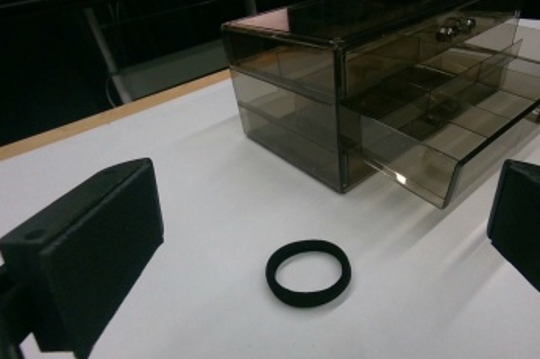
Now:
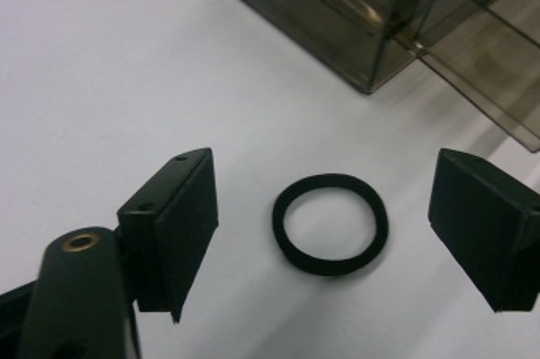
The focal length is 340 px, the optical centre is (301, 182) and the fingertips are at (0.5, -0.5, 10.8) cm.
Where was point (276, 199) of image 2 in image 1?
[270, 256]
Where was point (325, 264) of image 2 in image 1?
[301, 295]
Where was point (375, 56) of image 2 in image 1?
[338, 166]
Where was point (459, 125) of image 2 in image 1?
[411, 209]
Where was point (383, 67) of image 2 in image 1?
[349, 174]
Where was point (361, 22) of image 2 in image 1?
[326, 145]
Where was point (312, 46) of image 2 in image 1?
[305, 167]
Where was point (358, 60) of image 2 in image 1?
[331, 170]
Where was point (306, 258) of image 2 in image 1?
[289, 292]
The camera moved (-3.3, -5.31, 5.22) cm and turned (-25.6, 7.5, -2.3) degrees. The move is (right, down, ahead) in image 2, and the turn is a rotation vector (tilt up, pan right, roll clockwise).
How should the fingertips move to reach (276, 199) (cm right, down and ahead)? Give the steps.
In image 1: (270, 256)
Lens distortion: small
Corrected for the turn = (270, 256) rotated by (25.6, -7.5, 2.3) degrees = (223, 99)
Disparity in y = 99 - 199 = -100 px
Pixels from centre = 99 - 182 = -83 px
Depth = (focal length × move down - pixels from centre × move ahead) / disparity = (340 × (-5.31) - (-83) × 5.22) / (-100) = (-1805.4 - (-433.26)) / (-100) = -1372.14 / (-100) = 13.7 cm
Right of the camera = (x - centre x) × depth / focal length = (276 - 301) × 13.7 / 340 = -1.0 cm
Down from the camera = (y - centre y) × depth / focal length = (199 - 182) × 13.7 / 340 = 0.7 cm
Offset = (right, down, depth) - fingertips = (-1.0, 0.7, 13.7) - (0.5, -0.5, 10.8) = (-1.5, 1.2, 2.9) cm
Between the fingers? no
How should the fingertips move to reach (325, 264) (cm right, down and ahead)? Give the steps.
In image 1: (301, 295)
Lens distortion: small
Corrected for the turn = (301, 295) rotated by (25.6, -7.5, 2.3) degrees = (255, 138)
Disparity in y = 138 - 264 = -126 px
Pixels from centre = 138 - 182 = -44 px
Depth = (focal length × move down - pixels from centre × move ahead) / disparity = (340 × (-5.31) - (-44) × 5.22) / (-126) = (-1805.4 - (-229.68)) / (-126) = -1575.72 / (-126) = 12.5 cm
Right of the camera = (x - centre x) × depth / focal length = (325 - 301) × 12.5 / 340 = 0.9 cm
Down from the camera = (y - centre y) × depth / focal length = (264 - 182) × 12.5 / 340 = 3.0 cm
Offset = (right, down, depth) - fingertips = (0.9, 3.0, 12.5) - (0.5, -0.5, 10.8) = (0.4, 3.5, 1.7) cm
Between the fingers? no
